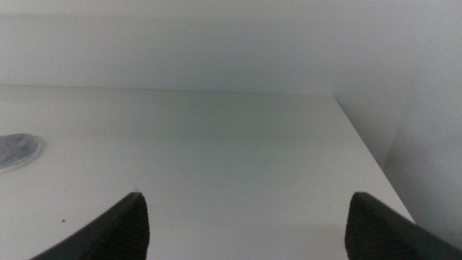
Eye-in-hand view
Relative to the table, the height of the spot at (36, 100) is 0.000 m.
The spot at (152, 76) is 0.029 m above the table.
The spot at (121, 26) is 0.122 m above the table.
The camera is 0.243 m above the table.
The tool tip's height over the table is 0.158 m.
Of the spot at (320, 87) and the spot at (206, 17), the spot at (206, 17) is higher.
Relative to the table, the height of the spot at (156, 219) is 0.000 m.
